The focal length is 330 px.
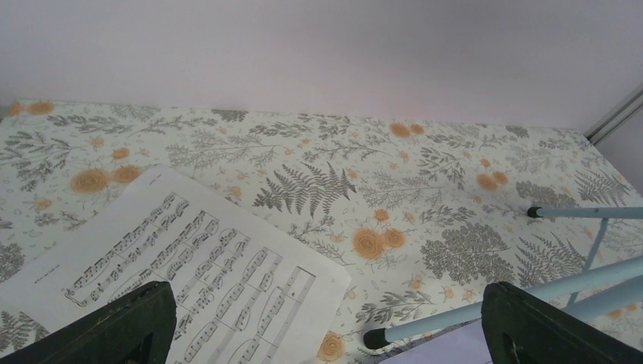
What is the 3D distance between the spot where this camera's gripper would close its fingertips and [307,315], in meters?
0.294

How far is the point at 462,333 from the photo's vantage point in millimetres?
392

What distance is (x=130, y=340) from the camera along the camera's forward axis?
0.247ft

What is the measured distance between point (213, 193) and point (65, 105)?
0.877 ft

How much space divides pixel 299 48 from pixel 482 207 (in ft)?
1.272

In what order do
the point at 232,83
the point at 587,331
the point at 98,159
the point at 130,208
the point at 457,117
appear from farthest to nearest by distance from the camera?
the point at 457,117
the point at 232,83
the point at 98,159
the point at 130,208
the point at 587,331

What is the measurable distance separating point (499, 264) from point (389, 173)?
0.209m

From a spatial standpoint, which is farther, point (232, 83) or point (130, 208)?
point (232, 83)

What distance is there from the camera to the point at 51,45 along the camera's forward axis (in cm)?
41.6

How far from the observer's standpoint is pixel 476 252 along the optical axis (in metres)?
0.475

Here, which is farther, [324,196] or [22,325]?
[324,196]

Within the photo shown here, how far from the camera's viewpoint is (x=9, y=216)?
358mm

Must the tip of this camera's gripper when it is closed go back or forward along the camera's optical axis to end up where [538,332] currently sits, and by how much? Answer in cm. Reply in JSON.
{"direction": "back", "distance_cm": 2.5}

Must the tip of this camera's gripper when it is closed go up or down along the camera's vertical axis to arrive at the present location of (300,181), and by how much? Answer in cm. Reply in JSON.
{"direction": "up", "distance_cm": 3.4}

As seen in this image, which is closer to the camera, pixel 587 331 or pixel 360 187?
pixel 587 331

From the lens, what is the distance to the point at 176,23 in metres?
0.425

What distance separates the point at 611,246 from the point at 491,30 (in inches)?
16.36

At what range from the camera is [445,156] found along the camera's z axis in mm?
603

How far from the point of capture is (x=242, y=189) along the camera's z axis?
45.4 centimetres

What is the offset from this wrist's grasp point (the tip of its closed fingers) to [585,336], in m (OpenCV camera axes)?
(0.047, -0.005, -0.034)

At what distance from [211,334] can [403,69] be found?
1.568 feet

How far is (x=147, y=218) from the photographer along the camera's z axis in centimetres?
39.3

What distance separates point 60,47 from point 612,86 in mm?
992

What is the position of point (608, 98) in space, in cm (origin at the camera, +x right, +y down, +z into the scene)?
(62.9, -18.2, 71.4)

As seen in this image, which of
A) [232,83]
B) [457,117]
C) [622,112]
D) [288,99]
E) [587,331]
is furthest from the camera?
[622,112]

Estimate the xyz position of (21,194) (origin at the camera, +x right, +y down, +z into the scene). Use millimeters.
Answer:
(-349, 16, 377)

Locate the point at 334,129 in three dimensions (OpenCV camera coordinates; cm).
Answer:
(2.0, -9.1, 57.9)
